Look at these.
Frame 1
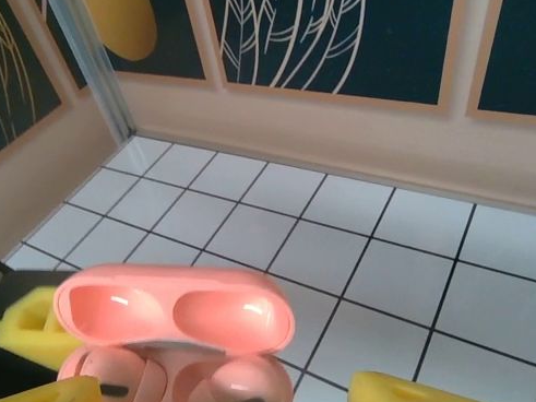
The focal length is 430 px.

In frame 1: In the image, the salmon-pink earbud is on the left.
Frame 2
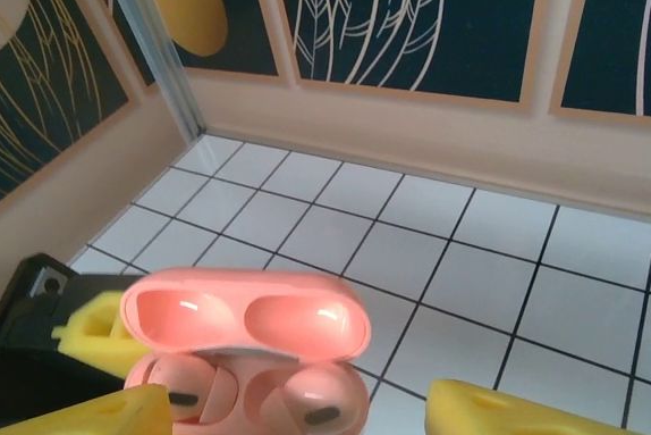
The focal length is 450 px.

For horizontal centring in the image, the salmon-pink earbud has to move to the right.
